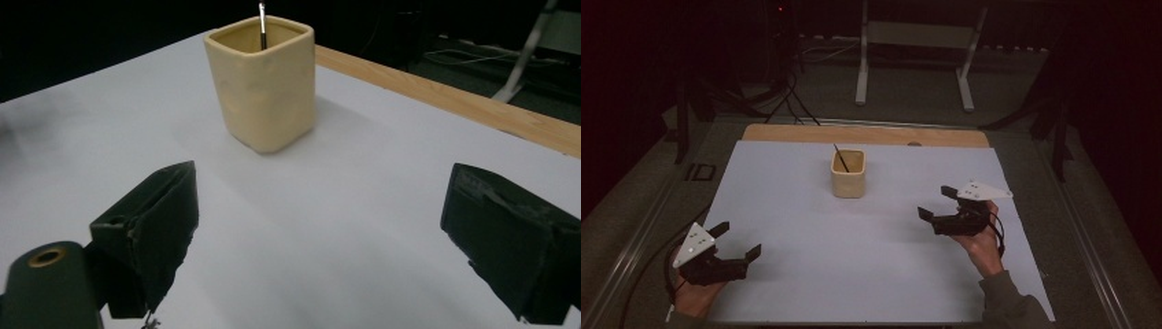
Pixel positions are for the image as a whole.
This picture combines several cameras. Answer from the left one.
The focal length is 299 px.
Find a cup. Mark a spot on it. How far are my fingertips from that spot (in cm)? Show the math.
Where the fingertips would meet: at (313, 181), depth ~ 11.2 cm
Cup: at (265, 82), depth ~ 25.4 cm
Forward = object depth - fingertip depth = 25.4 - 11.2 = 14.2 cm
Right of the fingertips ~ -3.0 cm
Down from the fingertips ~ -7.6 cm
Distance = sqrt(forward**2 + right**2 + down**2) = sqrt(14.2**2 + (-3.0)**2 + (-7.6)**2) = 16.4 cm
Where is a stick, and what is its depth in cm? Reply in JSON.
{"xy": [262, 24], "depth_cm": 30.0}
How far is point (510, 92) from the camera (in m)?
1.414
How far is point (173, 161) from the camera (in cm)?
31.9
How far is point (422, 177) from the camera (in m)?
0.278
